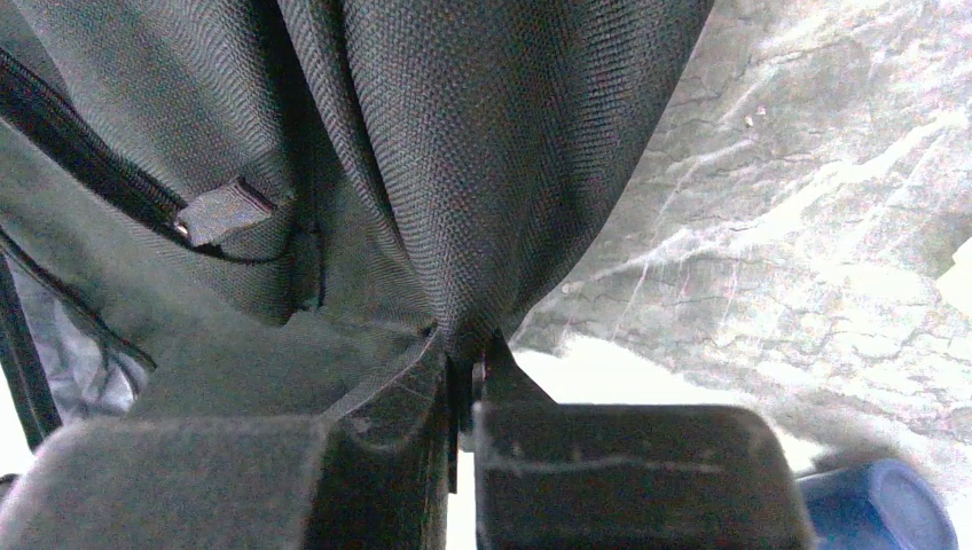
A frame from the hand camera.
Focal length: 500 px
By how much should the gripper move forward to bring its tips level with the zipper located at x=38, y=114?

5.3 centimeters.

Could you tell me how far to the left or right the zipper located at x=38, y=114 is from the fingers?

Left by 13.6 centimeters.

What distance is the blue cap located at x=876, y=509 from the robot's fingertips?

10.0 centimeters.

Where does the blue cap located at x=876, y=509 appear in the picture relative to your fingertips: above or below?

Below.

